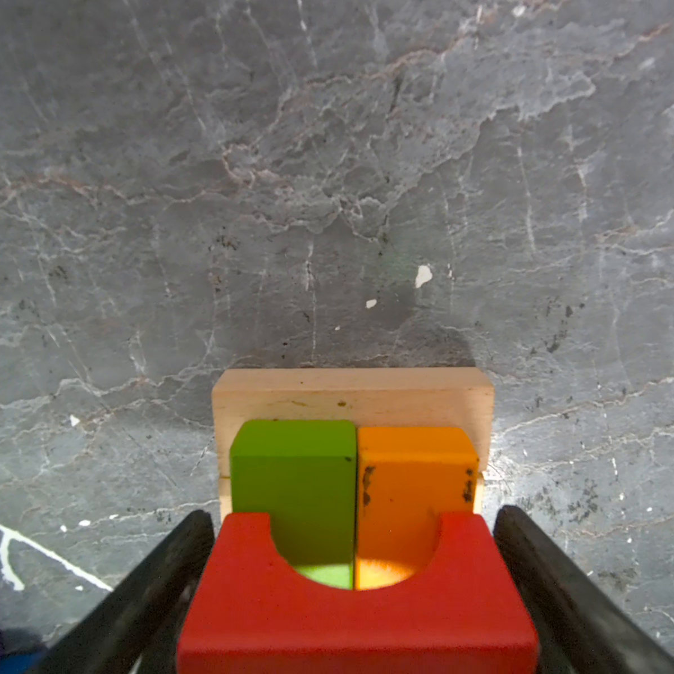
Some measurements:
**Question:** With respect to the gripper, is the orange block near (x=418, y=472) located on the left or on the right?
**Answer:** Pretty sure it's right.

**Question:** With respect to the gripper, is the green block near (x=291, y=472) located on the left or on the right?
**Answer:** Pretty sure it's left.

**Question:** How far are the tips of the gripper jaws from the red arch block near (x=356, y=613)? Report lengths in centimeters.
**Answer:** 2.7 centimeters.

